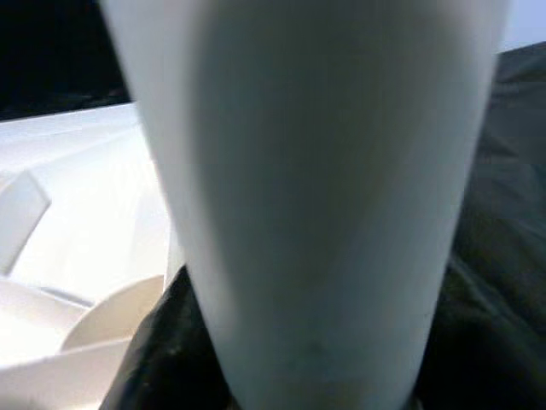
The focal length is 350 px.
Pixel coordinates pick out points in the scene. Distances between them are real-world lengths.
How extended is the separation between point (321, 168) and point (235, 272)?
0.023 meters

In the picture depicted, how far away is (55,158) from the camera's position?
0.993 feet

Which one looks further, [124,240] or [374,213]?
[124,240]

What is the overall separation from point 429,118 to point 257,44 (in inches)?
1.01

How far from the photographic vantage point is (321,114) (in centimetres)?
4.1

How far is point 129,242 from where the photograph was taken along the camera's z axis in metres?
0.238

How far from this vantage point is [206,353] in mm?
59

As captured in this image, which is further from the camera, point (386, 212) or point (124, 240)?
point (124, 240)

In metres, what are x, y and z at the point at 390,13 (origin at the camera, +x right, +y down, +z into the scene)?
(0.013, -0.021, 0.039)

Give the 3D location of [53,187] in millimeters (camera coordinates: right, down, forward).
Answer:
(-184, -11, 285)

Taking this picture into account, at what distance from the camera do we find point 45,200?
10.76 inches

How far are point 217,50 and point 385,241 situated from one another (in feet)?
0.115

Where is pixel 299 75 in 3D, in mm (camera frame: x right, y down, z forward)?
(3, -14, 40)

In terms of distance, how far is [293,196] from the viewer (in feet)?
0.152

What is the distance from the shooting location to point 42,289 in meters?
0.199

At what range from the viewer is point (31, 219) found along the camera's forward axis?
0.260m

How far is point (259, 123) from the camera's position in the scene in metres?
0.043

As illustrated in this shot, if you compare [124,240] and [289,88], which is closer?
[289,88]

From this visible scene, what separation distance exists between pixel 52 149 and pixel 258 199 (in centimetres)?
32.9

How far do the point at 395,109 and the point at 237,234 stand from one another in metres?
0.028

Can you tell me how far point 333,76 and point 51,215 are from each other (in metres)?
0.289
